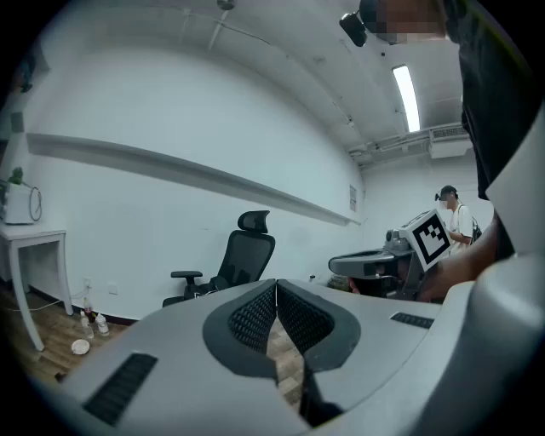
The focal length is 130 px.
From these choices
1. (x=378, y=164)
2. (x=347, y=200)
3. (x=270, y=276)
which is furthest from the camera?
(x=378, y=164)

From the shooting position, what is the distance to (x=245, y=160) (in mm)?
1089

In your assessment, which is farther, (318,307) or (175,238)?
(175,238)

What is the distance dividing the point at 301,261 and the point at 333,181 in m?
1.398

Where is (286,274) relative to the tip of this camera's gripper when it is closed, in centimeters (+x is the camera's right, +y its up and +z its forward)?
(16.0, -66.4, 142.0)

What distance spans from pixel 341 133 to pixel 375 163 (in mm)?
1540

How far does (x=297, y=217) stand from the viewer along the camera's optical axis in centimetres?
166.5

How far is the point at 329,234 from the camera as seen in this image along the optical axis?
2.108 meters

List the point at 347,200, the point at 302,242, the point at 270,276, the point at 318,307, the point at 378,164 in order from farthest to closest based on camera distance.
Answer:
the point at 378,164, the point at 347,200, the point at 302,242, the point at 270,276, the point at 318,307

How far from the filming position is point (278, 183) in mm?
1304

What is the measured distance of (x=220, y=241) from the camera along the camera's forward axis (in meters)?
1.084

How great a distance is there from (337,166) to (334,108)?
1.016 metres

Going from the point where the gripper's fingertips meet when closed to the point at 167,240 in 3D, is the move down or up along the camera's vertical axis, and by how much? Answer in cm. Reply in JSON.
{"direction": "down", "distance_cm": 12.6}

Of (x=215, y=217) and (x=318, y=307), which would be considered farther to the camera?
(x=215, y=217)

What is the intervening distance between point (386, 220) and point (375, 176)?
1171 mm

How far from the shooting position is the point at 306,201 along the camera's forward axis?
5.145ft

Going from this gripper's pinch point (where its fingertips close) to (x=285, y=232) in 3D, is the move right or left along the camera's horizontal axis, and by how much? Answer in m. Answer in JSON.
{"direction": "right", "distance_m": 0.143}

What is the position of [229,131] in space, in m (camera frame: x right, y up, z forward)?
(-0.391, 0.773, 0.995)

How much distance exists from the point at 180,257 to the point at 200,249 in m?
0.175

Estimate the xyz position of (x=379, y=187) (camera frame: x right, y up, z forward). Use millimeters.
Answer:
(2678, 754, 2663)

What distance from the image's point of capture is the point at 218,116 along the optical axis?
0.926 metres

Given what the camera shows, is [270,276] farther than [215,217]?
Yes

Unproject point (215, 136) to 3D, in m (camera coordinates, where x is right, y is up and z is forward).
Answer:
(-0.487, 0.680, 0.920)

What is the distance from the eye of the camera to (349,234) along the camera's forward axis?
2.643 m

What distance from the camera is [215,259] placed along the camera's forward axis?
1051 mm

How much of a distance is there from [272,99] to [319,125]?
101.1cm

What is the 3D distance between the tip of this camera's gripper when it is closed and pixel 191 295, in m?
0.746
